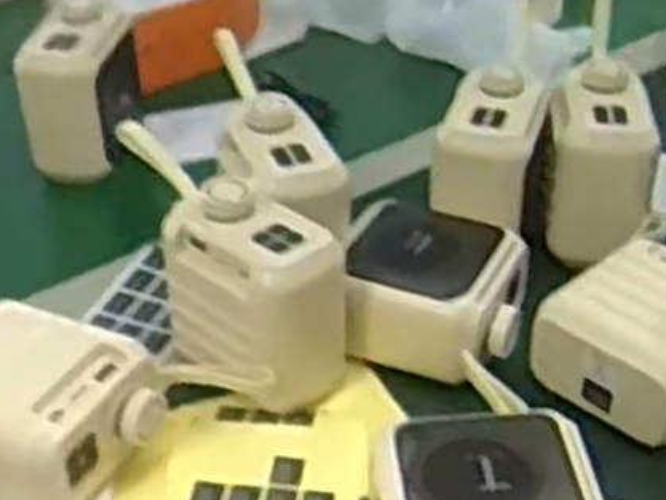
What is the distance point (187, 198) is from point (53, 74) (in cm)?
21.2

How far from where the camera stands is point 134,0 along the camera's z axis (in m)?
0.87

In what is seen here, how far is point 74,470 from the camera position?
1.769 ft

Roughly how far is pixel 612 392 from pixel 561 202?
0.14 m

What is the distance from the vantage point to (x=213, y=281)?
585mm

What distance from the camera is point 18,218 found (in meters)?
0.88

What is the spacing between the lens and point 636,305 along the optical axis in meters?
0.59

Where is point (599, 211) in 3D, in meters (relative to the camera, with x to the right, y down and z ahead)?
(0.148, -0.021, 0.686)

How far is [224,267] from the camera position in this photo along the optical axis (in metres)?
0.59

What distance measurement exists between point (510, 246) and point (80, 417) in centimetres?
23.8

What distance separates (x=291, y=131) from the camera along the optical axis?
668 millimetres

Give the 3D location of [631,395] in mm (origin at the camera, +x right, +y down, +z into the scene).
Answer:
(141, 69, 578)

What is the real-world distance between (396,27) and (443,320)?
392mm

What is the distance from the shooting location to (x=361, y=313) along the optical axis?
623mm

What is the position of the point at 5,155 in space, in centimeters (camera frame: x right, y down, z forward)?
(-22.8, -6.5, 87.8)

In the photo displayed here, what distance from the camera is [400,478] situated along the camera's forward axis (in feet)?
1.64
